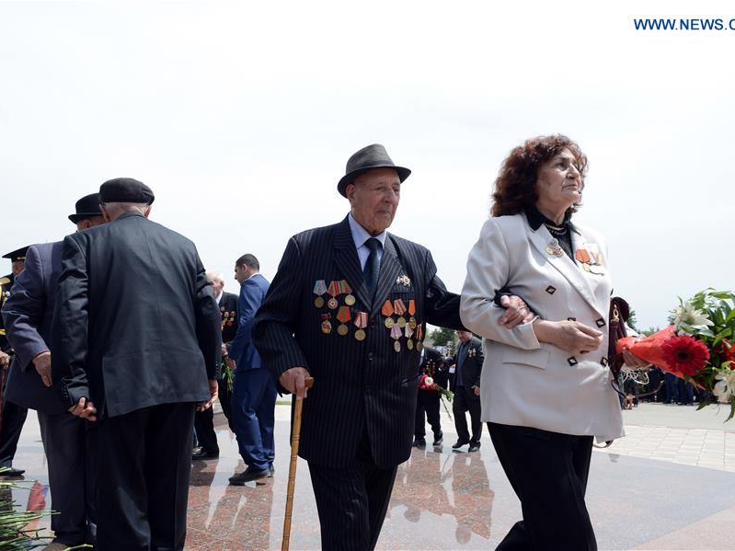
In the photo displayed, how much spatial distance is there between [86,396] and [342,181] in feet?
5.12

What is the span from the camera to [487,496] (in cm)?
607

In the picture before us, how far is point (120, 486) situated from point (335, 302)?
1.34m

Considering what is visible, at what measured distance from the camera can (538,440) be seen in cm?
271

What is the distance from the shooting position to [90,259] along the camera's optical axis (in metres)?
3.41

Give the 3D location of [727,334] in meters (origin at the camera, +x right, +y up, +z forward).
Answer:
(1.42, -0.23, 2.73)

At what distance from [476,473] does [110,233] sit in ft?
16.5

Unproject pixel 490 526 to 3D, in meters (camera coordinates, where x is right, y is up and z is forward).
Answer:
(0.91, -1.85, 5.07)

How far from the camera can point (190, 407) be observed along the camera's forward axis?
11.7 feet

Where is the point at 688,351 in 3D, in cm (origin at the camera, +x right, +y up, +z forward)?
(126, -30, 270)

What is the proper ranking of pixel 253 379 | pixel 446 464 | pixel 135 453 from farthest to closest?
pixel 446 464 → pixel 253 379 → pixel 135 453

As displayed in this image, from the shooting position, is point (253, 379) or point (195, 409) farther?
point (253, 379)

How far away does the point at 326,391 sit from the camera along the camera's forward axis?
9.72ft

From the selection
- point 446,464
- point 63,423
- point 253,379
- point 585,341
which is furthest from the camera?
point 446,464

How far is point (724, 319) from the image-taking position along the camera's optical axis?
108 inches

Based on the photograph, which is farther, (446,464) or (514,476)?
(446,464)

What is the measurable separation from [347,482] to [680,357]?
1.43m

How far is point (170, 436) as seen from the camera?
3.45 m

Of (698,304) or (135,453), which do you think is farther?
(135,453)

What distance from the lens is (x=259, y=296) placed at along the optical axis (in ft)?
22.6

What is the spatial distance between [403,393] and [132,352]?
1335mm

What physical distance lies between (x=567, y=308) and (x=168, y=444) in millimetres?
2039

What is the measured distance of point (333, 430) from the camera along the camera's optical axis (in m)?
2.90
